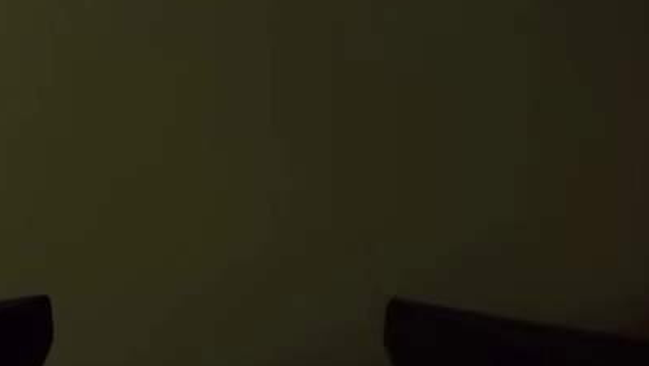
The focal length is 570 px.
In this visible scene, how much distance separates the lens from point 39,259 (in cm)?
54.7

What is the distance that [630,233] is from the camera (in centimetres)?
73.6

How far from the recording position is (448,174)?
0.648 meters

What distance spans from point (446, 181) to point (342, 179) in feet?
0.418

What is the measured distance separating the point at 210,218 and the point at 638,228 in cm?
61.0

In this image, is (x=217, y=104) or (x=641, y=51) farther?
(x=641, y=51)

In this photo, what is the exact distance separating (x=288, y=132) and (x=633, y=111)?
499mm

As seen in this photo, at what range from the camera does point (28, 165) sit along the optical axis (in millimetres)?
528

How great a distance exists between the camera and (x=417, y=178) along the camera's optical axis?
0.638 m

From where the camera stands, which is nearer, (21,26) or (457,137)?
(21,26)

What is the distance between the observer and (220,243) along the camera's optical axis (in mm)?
595

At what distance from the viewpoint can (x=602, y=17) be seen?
67.4 centimetres

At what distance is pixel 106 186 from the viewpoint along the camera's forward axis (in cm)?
55.3

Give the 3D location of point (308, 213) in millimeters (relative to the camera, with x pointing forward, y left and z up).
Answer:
(613, 17, -34)

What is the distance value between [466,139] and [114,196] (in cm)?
39.9

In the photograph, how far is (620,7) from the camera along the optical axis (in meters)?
0.681

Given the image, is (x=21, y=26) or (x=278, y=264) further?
(x=278, y=264)

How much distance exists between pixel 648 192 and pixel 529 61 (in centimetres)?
29.3

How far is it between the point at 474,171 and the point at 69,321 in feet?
1.629

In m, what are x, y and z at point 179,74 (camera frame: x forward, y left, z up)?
(0.554, 0.146, 0.112)

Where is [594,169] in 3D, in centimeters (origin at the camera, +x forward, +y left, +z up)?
(70.4, -37.0, 1.5)
